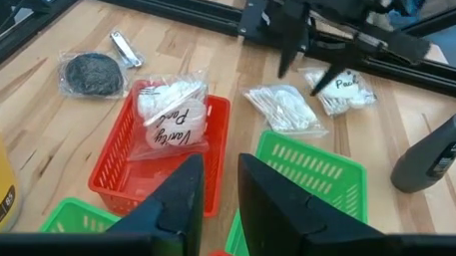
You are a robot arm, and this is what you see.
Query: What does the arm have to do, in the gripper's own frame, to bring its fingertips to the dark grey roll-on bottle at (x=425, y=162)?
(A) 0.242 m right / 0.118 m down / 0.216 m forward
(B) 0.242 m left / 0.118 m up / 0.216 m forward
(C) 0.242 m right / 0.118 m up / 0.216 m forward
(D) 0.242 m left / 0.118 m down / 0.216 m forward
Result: (A)
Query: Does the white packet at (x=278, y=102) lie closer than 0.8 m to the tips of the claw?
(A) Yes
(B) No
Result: (A)
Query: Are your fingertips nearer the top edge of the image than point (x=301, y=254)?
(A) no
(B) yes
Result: (B)
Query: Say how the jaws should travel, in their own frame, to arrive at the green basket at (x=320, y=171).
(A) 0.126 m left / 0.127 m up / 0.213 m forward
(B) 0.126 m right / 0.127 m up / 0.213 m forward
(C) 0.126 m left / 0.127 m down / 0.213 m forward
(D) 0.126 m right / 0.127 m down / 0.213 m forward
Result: (D)
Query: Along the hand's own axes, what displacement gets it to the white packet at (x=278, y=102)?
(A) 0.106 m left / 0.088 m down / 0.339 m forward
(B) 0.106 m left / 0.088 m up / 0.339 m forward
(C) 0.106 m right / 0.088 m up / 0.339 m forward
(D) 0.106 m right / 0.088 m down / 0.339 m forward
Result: (D)
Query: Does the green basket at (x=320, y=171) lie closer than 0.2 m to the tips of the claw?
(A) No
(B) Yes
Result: (A)
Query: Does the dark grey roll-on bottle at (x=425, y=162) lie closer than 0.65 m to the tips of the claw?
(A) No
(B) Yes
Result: (B)
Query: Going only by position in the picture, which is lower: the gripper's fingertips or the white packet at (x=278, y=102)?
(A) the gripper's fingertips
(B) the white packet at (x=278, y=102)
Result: (A)
